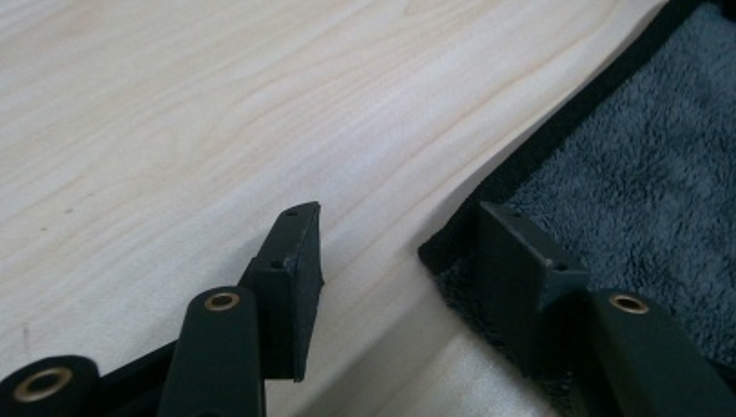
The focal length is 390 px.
<question>How much larger is the depth of point (213, 135) than that of point (586, 258)? Give it in inches. Just the number.</question>
<answer>1.3</answer>
<question>Does point (109, 405) sit beyond the 3.3 inches mark from the camera? True or false?</question>
<answer>false</answer>
<question>Tell me which of point (586, 149) and point (365, 86) is more distant from the lens.</question>
<answer>point (365, 86)</answer>
<question>Could you work out the distance between point (707, 57) and point (339, 48)? Give it in inches. Just the number.</question>
<answer>5.6</answer>
<question>what's the real distance point (586, 149) to point (365, 86)
Give it in inches. Just the number.</question>
<answer>3.0</answer>
<question>Say the depth of point (339, 48). Give it in inches. Just the number.</question>
<answer>5.9</answer>
<question>I want to know how far point (707, 57) is from the camera. Give it in inches. Just the number.</question>
<answer>5.9</answer>
